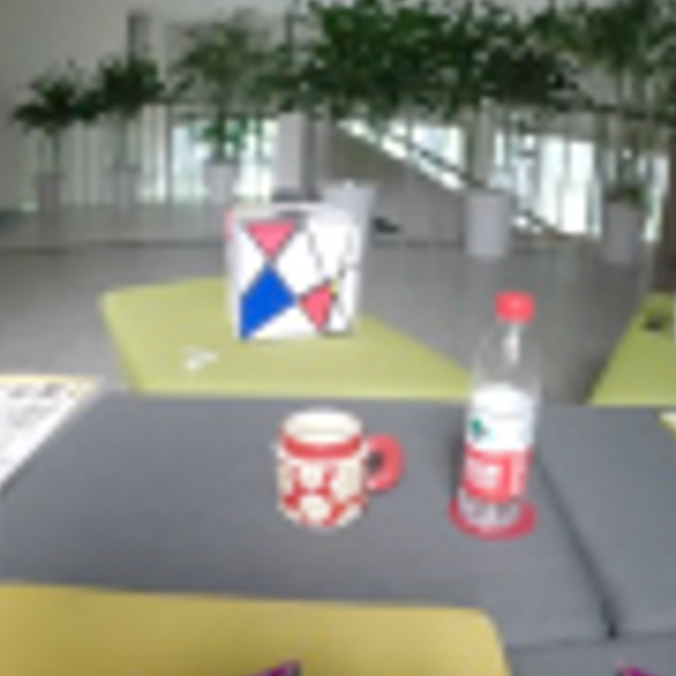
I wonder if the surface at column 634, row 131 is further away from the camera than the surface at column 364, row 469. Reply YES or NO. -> YES
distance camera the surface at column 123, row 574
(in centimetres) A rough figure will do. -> 54 centimeters
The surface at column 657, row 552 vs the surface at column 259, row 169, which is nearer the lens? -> the surface at column 657, row 552
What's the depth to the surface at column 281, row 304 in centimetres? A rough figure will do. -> 113 centimeters
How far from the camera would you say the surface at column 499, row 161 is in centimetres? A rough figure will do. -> 598 centimeters
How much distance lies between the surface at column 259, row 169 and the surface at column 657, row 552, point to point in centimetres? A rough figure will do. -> 639 centimeters
